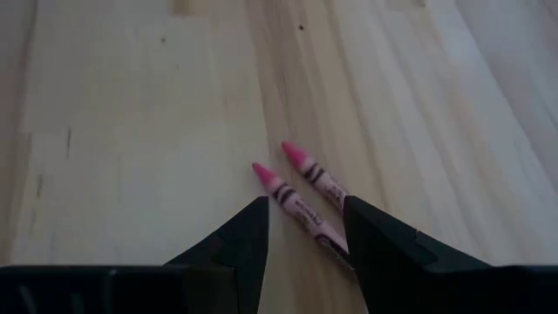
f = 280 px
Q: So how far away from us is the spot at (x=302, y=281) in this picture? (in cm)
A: 11.7 centimetres
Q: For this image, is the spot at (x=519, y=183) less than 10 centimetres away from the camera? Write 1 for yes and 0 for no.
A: 0
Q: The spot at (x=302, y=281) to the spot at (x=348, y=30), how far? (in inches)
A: 5.6 inches
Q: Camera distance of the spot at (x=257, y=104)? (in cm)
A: 14.5 centimetres
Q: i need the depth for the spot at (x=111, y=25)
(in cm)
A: 15.3 centimetres
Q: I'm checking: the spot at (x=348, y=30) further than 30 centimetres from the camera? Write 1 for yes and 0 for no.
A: 0
